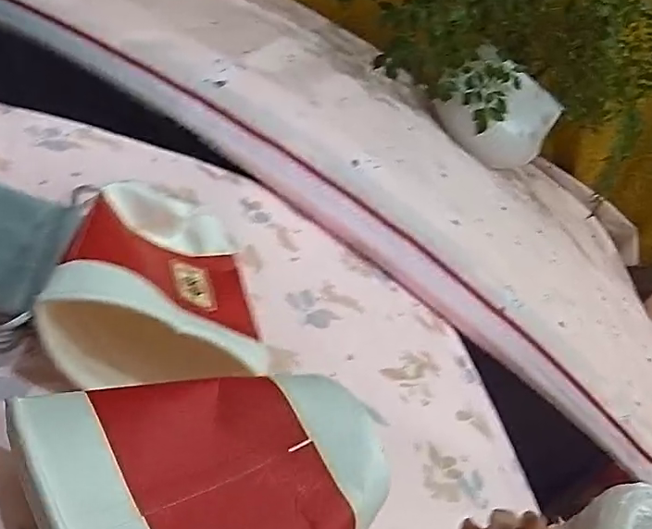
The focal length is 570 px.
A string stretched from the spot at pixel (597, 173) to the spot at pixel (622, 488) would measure 757 millimeters.
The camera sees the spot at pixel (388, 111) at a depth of 614 millimeters.
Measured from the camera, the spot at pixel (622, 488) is 338 millimeters away.
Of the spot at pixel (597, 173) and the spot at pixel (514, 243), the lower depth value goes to the spot at pixel (514, 243).
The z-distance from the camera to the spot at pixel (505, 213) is 609 millimeters.
